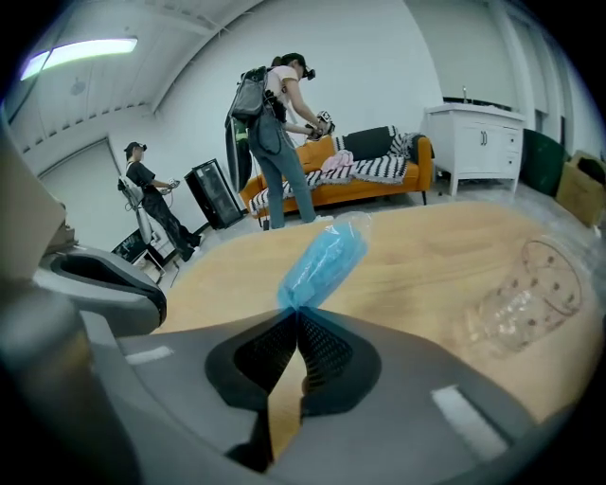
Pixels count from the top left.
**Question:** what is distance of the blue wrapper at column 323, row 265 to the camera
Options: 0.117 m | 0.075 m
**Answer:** 0.117 m

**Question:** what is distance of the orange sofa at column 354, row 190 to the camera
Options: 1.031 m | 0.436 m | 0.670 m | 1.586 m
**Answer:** 1.031 m

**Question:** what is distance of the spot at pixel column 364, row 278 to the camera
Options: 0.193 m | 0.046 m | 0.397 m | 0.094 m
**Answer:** 0.193 m

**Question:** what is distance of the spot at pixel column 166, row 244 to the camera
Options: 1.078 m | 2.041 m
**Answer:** 2.041 m

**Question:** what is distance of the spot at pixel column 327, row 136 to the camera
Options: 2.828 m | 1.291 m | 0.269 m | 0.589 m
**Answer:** 1.291 m

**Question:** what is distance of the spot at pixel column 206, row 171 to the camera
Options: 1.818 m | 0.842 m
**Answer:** 1.818 m

